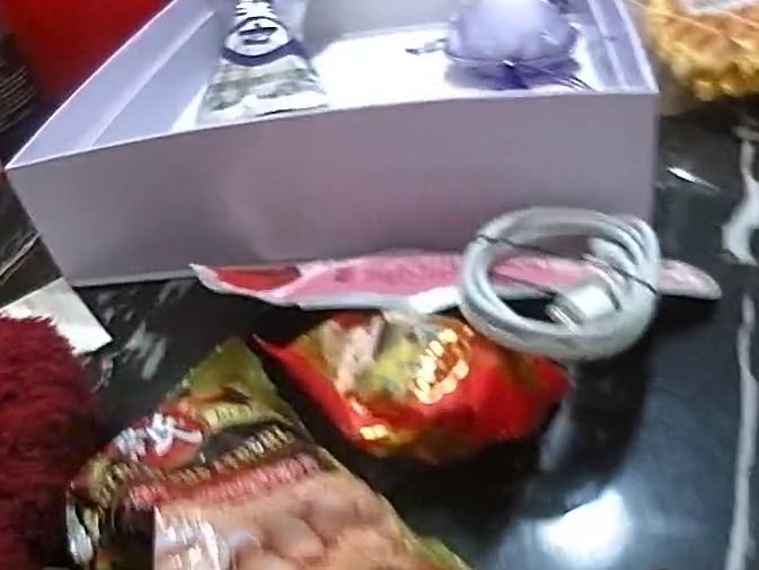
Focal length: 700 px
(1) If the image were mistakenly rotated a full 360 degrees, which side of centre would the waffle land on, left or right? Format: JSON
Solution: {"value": "right"}
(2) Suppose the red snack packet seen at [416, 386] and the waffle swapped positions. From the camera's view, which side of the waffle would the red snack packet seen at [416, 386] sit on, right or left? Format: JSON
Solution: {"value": "right"}
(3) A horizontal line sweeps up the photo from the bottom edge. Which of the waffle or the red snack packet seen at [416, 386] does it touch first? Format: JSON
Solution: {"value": "the red snack packet"}
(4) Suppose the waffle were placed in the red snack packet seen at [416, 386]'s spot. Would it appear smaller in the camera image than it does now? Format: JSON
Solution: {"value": "no"}
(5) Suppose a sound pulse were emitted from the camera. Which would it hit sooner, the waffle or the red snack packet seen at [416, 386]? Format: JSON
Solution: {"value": "the red snack packet"}
